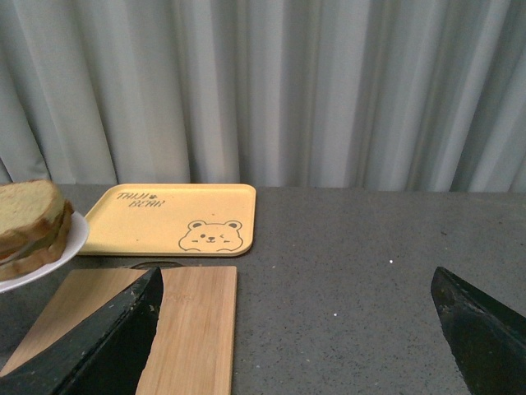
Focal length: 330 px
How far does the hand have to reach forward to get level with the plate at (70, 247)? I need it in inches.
8.7
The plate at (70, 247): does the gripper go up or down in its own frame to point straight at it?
down
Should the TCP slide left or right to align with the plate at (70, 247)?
left
